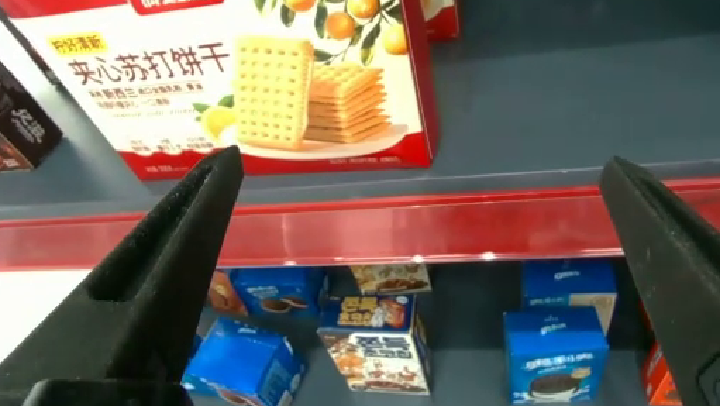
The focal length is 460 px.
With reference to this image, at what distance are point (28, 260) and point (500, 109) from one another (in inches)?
13.22

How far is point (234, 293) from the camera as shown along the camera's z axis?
2.230 ft

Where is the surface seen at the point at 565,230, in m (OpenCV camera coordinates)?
(0.109, 0.014, 0.239)

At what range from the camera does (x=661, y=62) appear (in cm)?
27.6

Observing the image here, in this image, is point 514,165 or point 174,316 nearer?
point 174,316

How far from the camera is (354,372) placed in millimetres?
555

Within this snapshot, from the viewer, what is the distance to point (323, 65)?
22.0cm

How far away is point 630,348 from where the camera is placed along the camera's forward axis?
546 millimetres

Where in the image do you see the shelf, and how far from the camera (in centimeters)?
(499, 209), 24.2 centimeters

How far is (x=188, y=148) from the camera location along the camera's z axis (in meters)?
0.28

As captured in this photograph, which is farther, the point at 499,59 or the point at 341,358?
the point at 341,358

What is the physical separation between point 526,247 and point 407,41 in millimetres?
126

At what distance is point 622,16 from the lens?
1.050 ft

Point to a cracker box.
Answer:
(245, 61)

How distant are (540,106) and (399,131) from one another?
0.316 feet

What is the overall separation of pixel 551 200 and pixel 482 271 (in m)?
0.44

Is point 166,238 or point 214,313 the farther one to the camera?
point 214,313

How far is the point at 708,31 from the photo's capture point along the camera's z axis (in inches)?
11.33

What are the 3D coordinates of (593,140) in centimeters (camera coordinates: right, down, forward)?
(12.9, -3.4, 24.6)
